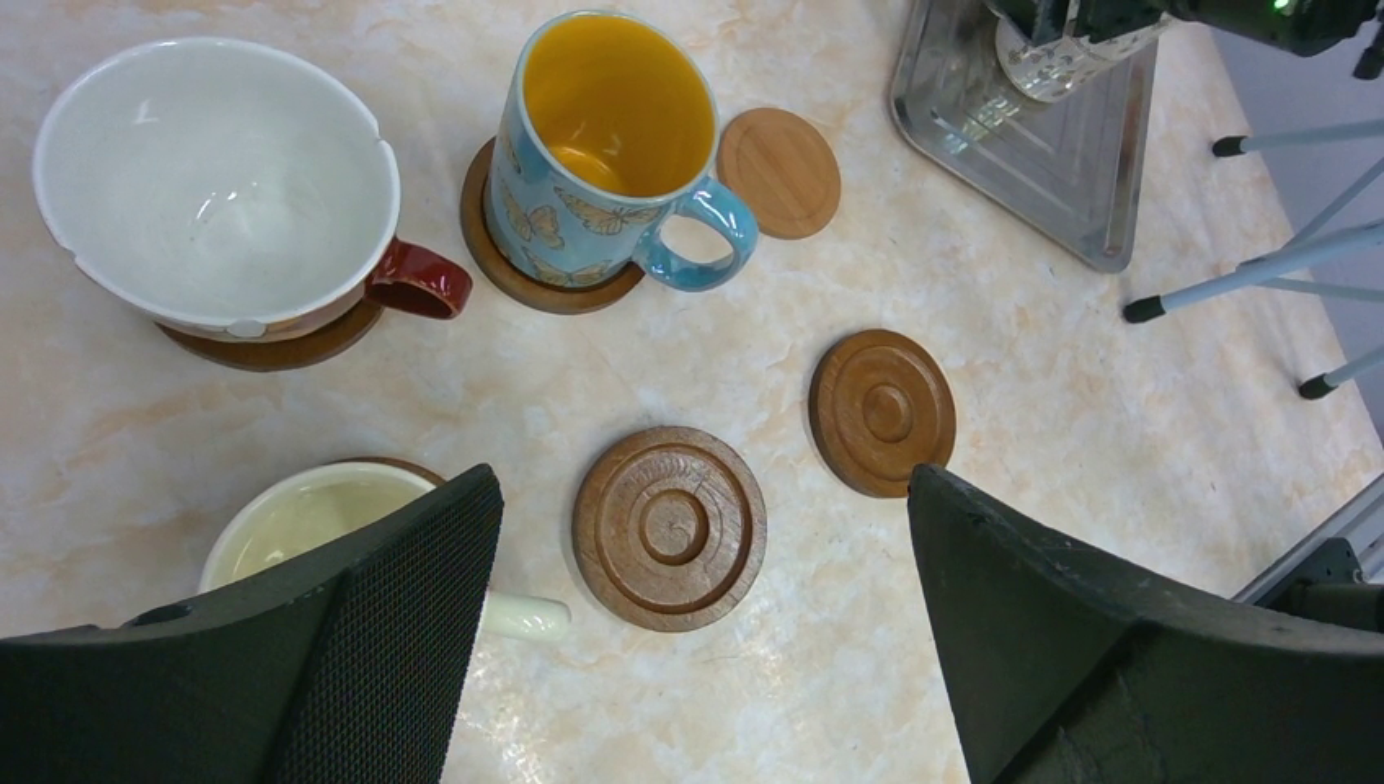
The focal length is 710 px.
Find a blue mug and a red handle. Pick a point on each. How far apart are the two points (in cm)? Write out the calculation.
Blue mug: at (603, 159), depth ≈ 38.7 cm
Red handle: at (420, 285), depth ≈ 28.4 cm
Gap across the image ≈ 10.3 cm
Depth gap = 38.7 - 28.4 = 10.3 cm
Total distance = √(gap across the image² + depth gap²) = √(10.3² + 10.3²) = 14.6 cm
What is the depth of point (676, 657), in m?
0.377
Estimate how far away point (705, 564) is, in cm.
38.5
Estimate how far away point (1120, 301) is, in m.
0.586
